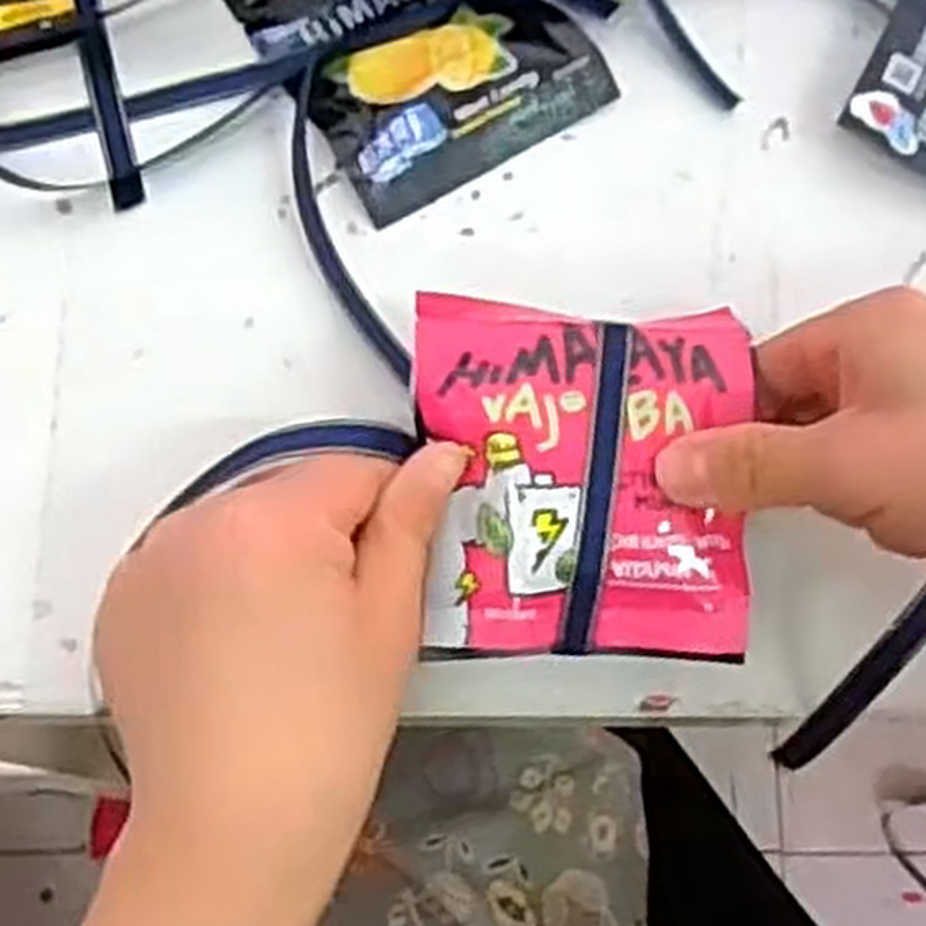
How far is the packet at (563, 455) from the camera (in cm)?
34.2
